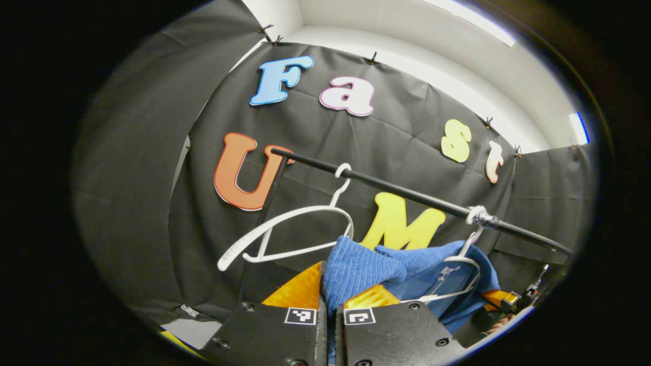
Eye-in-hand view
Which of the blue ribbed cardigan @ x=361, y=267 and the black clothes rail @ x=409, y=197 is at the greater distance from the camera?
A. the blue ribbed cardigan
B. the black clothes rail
B
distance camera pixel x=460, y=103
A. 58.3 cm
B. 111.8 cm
A
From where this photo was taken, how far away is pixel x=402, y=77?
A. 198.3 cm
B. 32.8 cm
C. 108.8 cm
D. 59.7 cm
D
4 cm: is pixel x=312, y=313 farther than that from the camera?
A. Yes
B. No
A
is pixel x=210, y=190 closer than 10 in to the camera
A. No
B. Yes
A
